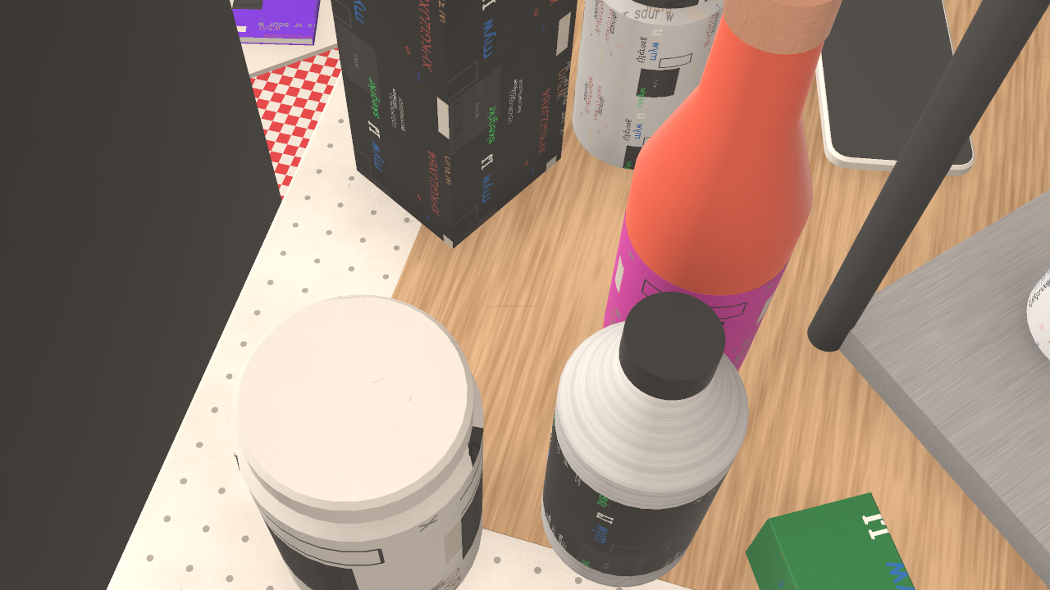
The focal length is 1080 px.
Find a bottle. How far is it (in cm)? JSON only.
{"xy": [728, 173], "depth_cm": 32.5}
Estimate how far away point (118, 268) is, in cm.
83.0
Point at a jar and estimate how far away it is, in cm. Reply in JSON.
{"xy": [363, 446], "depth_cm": 32.1}
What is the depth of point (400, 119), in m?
0.457
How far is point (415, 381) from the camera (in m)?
0.333
